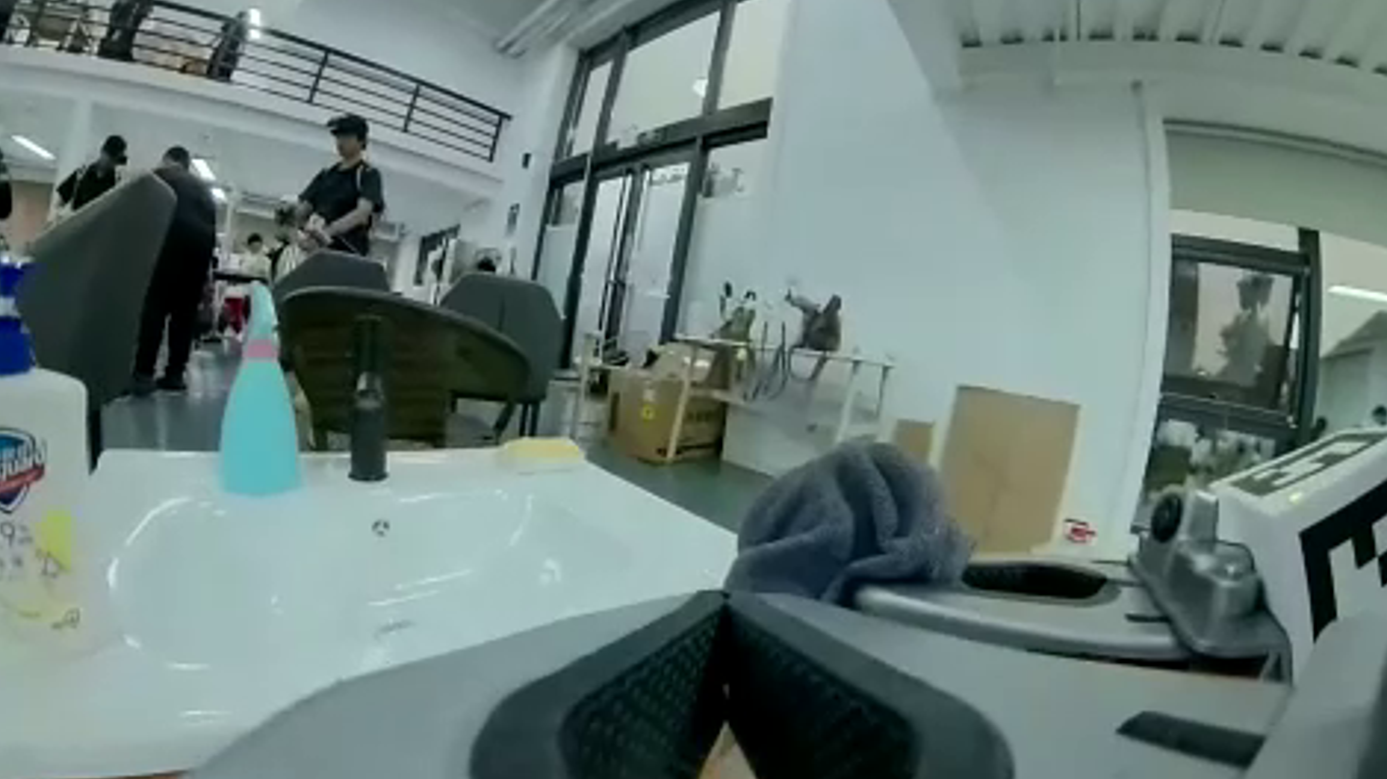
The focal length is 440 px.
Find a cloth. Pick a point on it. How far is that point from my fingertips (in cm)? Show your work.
Where the fingertips would meet: pixel (750, 578), depth ~ 11.0 cm
Cloth: pixel (860, 514), depth ~ 15.3 cm
Forward = object depth - fingertip depth = 15.3 - 11.0 = 4.3 cm
Right of the fingertips ~ 4.3 cm
Down from the fingertips ~ -0.2 cm
Straight-line distance = sqrt(forward**2 + right**2 + down**2) = sqrt(4.3**2 + 4.3**2 + (-0.2)**2) = 6.1 cm
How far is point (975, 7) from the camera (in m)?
1.714
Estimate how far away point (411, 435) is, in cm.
68.5
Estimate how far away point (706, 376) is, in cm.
266.8
